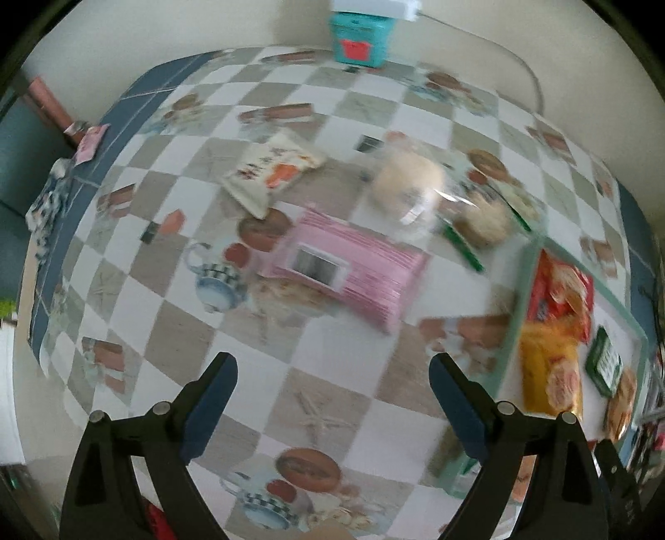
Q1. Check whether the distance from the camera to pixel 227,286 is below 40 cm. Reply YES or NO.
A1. YES

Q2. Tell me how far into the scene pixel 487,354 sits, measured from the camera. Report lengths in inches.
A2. 6.9 in

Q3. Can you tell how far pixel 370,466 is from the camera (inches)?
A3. 6.3 in

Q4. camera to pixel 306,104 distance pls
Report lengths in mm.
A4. 245 mm

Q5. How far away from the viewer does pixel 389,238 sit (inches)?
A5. 7.9 in

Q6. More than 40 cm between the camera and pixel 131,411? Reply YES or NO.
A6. NO

